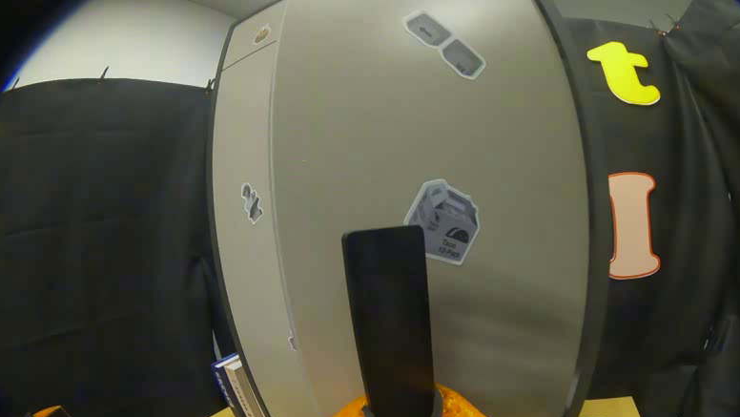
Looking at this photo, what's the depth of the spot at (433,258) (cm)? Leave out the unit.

13.1

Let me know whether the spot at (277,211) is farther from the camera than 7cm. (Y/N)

Y

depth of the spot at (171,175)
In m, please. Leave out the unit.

0.543

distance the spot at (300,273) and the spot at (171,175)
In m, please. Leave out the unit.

0.569

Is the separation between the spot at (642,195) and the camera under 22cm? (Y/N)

N

